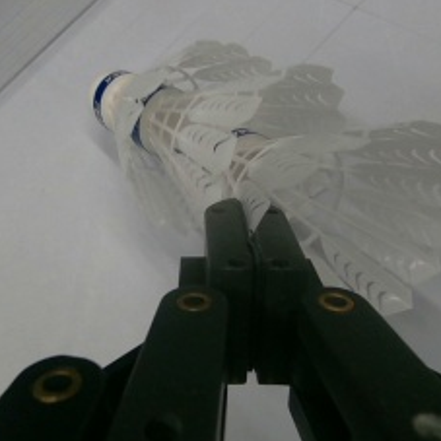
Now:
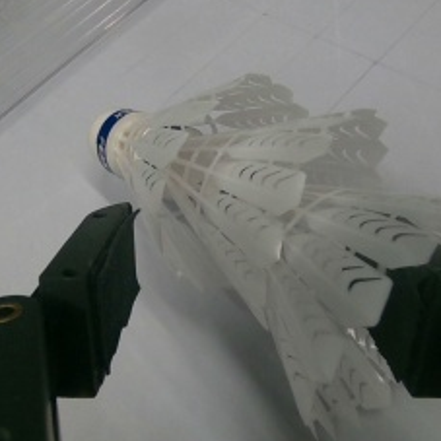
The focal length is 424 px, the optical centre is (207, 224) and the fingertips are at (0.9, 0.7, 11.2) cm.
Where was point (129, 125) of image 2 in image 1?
[116, 89]
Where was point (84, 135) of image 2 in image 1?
[85, 92]
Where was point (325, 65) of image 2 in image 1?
[307, 12]
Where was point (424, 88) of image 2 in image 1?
[399, 30]
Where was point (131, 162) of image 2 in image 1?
[117, 124]
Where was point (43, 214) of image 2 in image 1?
[52, 164]
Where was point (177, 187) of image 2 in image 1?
[157, 145]
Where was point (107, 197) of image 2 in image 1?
[105, 150]
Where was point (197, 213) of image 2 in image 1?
[171, 169]
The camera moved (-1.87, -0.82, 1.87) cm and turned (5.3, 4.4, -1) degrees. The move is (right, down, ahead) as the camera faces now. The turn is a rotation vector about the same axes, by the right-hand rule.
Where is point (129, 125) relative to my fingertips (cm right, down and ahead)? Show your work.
In image 1: (116, 89)
Lens distortion: small
Corrected for the turn = (116, 89) rotated by (-5.3, -4.4, 1) degrees = (86, 127)
Shift in x = 86 − 129 = -43 px
Pixels from centre = 86 − 207 = -121 px
Depth = (focal length × move right − pixels from centre × move ahead) ÷ shift = (424 × (-1.87) − (-121) × 1.87) ÷ (-43) = (-792.88 − (-226.27)) ÷ (-43) = -566.61 ÷ (-43) = 13.2 cm
Right of the camera = (x − centre x) × depth ÷ focal length = (129 − 207) × 13.2 ÷ 424 = -2.4 cm
Down from the camera = (y − centre y) × depth ÷ focal length = (125 − 224) × 13.2 ÷ 424 = -3.1 cm
Offset = (right, down, depth) − fingertips = (-2.4, -3.1, 13.2) − (0.9, 0.7, 11.2) = (-3.3, -3.8, 2.0) cm
If I closed now, would that point be between the fingertips? no
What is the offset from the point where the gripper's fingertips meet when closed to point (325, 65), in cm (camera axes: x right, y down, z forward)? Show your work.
In image 1: (307, 12)
Lens distortion: small
Corrected for the turn = (307, 12) rotated by (-5.3, -4.4, 1) degrees = (273, 63)
Shift in x = 273 − 325 = -52 px
Pixels from centre = 273 − 207 = 66 px
Depth = (focal length × move right − pixels from centre × move ahead) ÷ shift = (424 × (-1.87) − 66 × 1.87) ÷ (-52) = (-792.88 − 123.42) ÷ (-52) = -916.3 ÷ (-52) = 17.6 cm
Right of the camera = (x − centre x) × depth ÷ focal length = (325 − 207) × 17.6 ÷ 424 = 4.9 cm
Down from the camera = (y − centre y) × depth ÷ focal length = (65 − 224) × 17.6 ÷ 424 = -6.6 cm
Offset = (right, down, depth) − fingertips = (4.9, -6.6, 17.6) − (0.9, 0.7, 11.2) = (4.0, -7.3, 6.4) cm
If I closed now, would that point be between the fingertips? no
